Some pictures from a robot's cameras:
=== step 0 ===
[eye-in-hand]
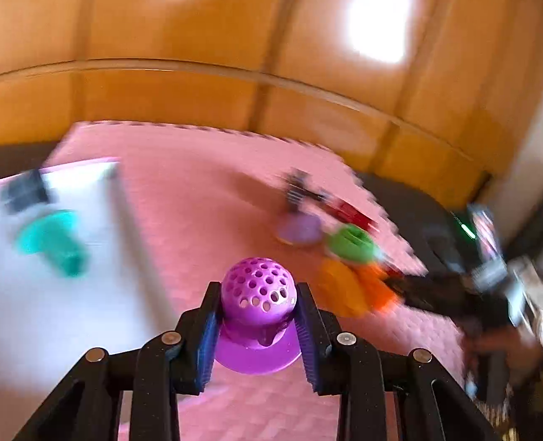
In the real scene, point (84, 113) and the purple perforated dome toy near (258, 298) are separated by 0.524 m, point to point.
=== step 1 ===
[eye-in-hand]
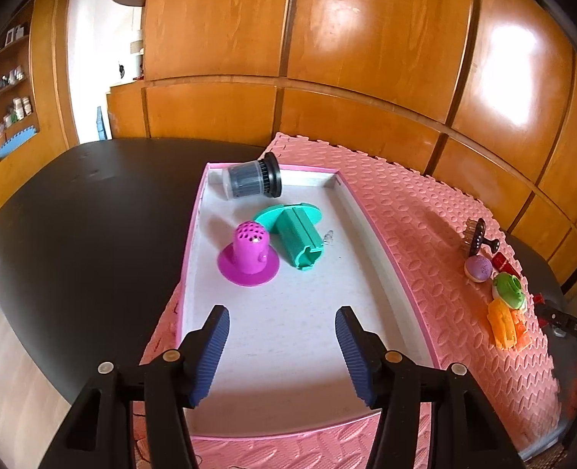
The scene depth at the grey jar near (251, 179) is 0.257 m.
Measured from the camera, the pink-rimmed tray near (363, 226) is 0.261 m away.
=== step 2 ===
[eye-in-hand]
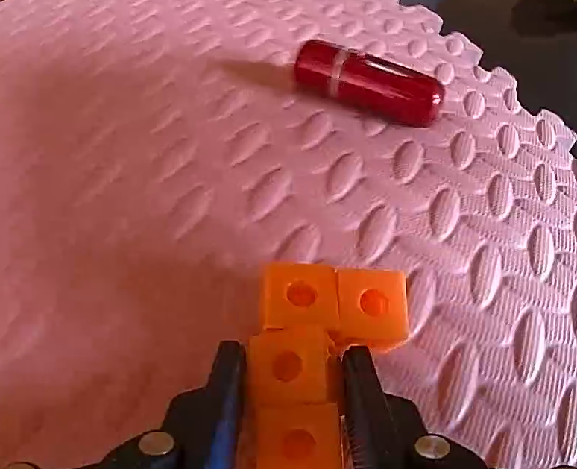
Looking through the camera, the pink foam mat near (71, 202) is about 0.166 m away.
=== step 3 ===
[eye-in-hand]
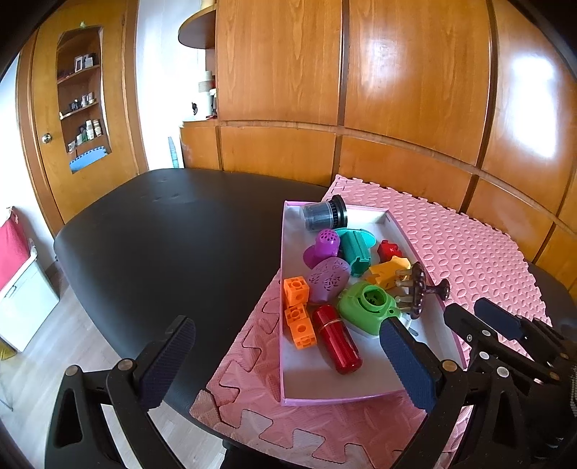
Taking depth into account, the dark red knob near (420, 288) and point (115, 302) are 0.412 m apart.
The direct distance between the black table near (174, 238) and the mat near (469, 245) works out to 0.598 m.
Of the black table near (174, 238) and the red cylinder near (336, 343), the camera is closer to the red cylinder.
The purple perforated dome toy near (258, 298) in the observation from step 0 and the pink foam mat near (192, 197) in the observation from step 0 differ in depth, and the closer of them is the purple perforated dome toy.
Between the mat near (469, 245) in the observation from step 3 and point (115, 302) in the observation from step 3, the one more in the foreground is point (115, 302) in the observation from step 3.
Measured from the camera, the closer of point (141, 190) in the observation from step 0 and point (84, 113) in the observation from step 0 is point (141, 190) in the observation from step 0.
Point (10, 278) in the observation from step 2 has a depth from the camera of 0.142 m.
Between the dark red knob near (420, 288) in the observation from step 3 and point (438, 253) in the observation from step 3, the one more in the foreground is the dark red knob near (420, 288) in the observation from step 3.
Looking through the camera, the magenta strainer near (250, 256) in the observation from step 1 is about 0.191 m away.
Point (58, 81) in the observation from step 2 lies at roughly 0.220 m from the camera.
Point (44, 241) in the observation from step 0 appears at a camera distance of 0.161 m.
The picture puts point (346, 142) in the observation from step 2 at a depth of 0.197 m.
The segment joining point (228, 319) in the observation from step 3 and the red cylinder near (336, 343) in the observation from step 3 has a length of 0.130 m.
